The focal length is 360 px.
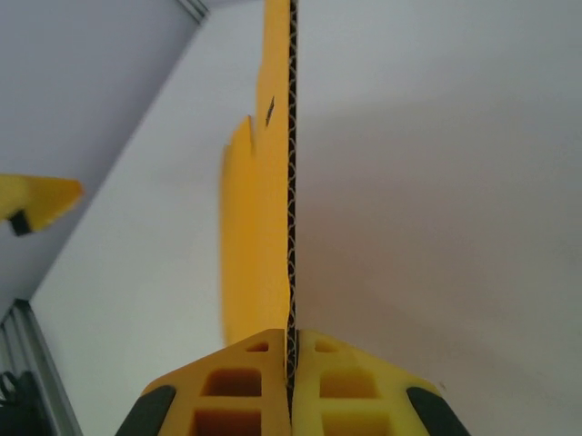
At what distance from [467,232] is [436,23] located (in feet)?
0.80

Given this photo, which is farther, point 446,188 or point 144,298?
point 144,298

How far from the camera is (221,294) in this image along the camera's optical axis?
1.289ft

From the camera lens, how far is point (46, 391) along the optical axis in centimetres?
49.4

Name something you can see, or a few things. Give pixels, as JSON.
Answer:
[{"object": "flat paper box", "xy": [264, 227]}]

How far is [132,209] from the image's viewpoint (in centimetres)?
59.6

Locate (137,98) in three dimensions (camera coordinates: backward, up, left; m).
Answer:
(-0.742, 0.250, 0.326)

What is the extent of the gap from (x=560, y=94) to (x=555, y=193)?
85mm

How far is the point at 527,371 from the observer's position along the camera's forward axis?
21.5 centimetres

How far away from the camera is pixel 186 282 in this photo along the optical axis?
0.43m

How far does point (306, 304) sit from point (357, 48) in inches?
12.28

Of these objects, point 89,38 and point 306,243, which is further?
point 89,38

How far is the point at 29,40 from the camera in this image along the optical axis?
1.959 feet

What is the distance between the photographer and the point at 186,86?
26.37 inches

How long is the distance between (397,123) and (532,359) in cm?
22.7

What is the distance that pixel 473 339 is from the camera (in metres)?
0.24

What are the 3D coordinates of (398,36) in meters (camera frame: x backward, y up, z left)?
(-0.398, 0.204, -0.119)

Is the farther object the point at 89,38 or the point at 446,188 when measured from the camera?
the point at 89,38
